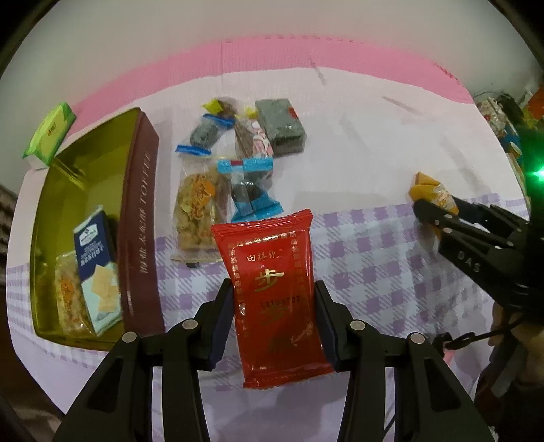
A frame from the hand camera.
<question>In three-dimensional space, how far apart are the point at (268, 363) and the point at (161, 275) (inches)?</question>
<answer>4.5</answer>
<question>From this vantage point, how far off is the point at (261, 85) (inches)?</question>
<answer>9.1</answer>
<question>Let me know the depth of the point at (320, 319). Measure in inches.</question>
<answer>3.6</answer>
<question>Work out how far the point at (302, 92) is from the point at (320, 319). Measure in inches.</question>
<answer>10.1</answer>
